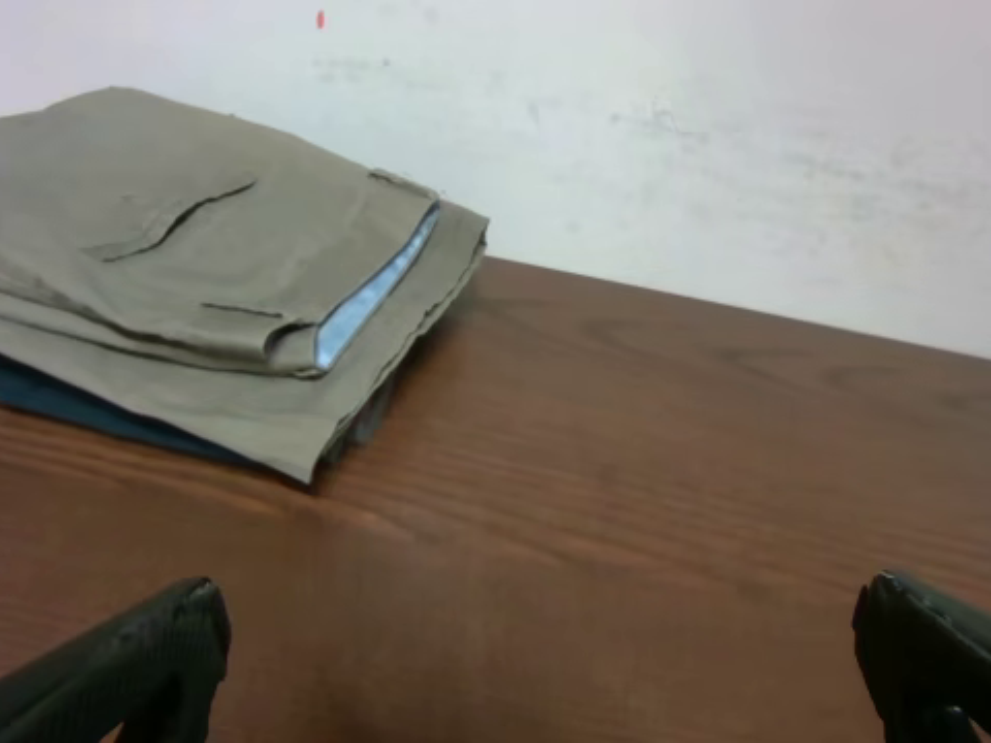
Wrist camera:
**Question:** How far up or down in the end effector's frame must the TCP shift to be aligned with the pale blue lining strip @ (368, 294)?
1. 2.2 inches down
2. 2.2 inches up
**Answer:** 1

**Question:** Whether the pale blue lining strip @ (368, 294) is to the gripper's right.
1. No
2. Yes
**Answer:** 1

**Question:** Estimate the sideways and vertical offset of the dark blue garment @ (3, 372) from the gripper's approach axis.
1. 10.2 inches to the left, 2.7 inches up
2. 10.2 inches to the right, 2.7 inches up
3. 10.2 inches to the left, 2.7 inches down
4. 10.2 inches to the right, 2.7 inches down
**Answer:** 3

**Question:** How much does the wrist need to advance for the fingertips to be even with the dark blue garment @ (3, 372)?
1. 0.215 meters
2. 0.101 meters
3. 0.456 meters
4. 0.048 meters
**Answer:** 1

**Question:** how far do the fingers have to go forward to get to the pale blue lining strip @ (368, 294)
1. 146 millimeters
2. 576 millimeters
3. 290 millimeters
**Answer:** 3

